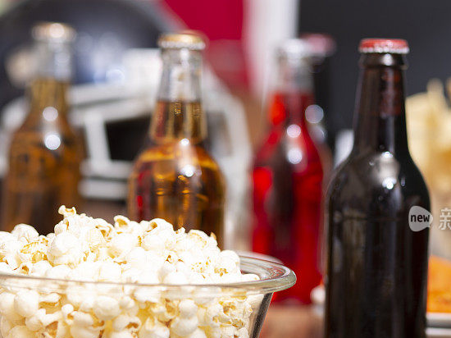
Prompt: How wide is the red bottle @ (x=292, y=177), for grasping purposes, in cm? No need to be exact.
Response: About 7 centimetres

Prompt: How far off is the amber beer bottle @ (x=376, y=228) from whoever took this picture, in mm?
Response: About 774 millimetres

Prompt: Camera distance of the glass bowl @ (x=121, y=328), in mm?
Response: About 659 millimetres

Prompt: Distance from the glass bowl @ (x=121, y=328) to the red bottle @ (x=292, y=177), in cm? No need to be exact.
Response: About 44 centimetres

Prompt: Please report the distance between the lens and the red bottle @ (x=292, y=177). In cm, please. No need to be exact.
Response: About 107 centimetres

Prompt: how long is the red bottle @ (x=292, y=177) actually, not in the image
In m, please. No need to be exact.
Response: About 0.24 metres

